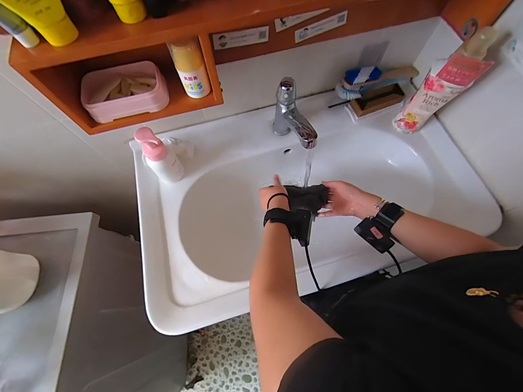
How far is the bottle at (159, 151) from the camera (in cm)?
52.5
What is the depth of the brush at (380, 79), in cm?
62.7
